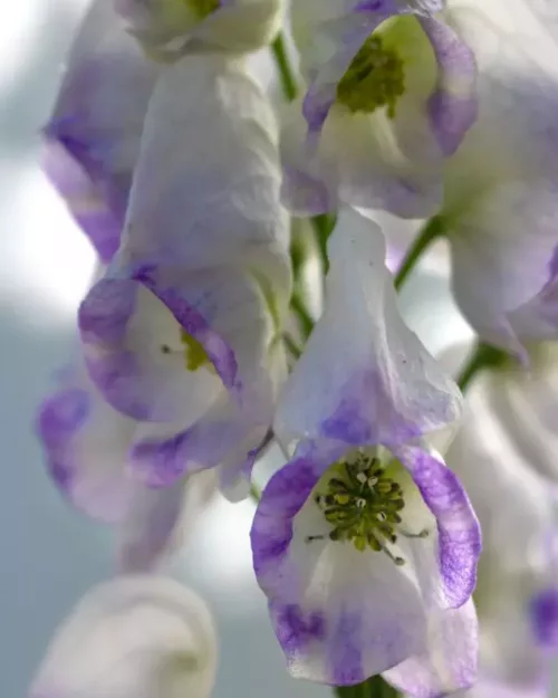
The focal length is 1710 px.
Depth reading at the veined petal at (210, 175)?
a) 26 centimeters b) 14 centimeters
b
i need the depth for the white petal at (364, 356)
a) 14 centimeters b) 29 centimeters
a
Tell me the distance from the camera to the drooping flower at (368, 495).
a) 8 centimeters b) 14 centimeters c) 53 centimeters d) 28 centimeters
b
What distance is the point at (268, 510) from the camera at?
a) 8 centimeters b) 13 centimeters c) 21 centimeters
b
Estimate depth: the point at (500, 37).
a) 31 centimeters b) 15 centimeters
b
